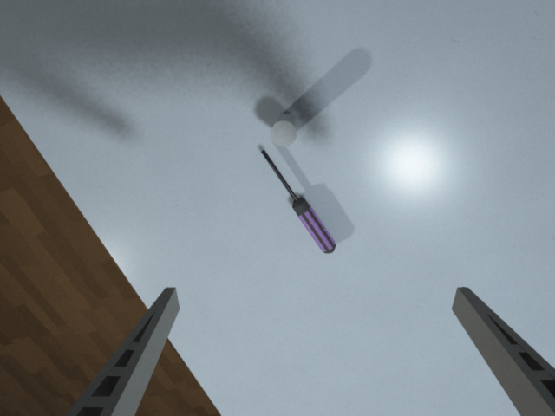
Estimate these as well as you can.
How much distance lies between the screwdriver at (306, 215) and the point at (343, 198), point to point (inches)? 1.3
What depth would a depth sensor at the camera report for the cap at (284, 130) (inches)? 7.7
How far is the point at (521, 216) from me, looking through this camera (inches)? 9.3
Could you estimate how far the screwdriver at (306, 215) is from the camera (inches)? 9.4
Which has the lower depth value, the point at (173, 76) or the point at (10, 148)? point at (173, 76)
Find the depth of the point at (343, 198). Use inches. 9.6
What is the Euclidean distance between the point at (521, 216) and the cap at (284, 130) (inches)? 7.4
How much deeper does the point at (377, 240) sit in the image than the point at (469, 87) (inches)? 2.0
